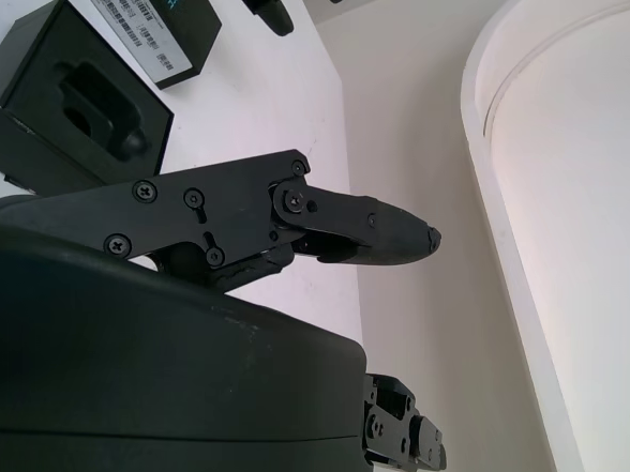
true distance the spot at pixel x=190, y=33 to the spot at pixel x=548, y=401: 22 in.
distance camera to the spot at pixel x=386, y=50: 40 in.
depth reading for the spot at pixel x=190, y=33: 13 in.
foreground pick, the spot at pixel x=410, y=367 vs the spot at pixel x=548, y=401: The spot at pixel x=548, y=401.
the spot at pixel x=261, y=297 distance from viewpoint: 17 in.
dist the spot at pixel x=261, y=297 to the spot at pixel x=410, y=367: 14 in.
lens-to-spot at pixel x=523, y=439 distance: 23 in.
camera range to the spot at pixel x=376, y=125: 37 in.
